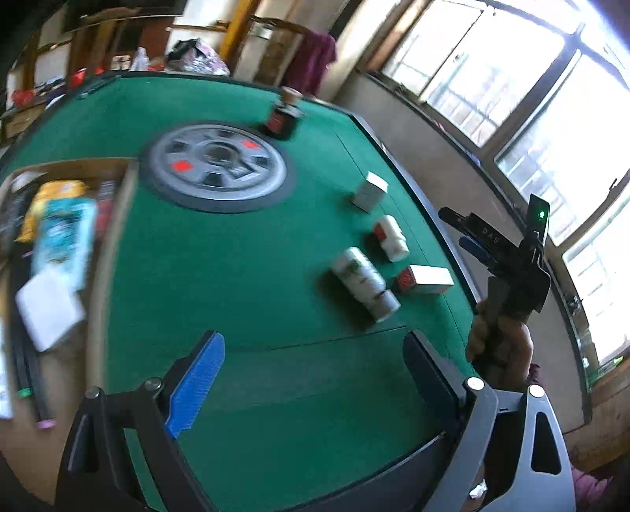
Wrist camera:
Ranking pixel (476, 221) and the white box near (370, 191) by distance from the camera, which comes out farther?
the white box near (370, 191)
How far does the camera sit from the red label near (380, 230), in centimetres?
around 31.5 centimetres
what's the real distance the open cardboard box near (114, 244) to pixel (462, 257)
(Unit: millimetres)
around 560 millimetres
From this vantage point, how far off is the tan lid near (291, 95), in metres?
around 0.325 metres
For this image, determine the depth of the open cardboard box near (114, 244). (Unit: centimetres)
around 15.7 centimetres
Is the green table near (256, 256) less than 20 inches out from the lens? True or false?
true
